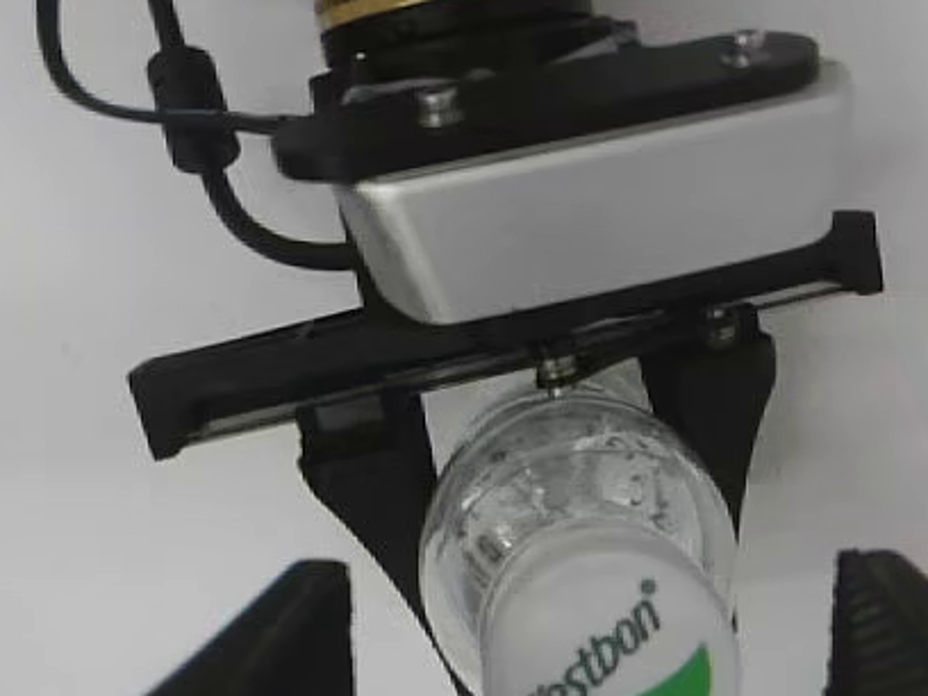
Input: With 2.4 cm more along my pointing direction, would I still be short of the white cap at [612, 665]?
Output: no
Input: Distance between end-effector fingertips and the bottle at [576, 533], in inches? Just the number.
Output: 0.9
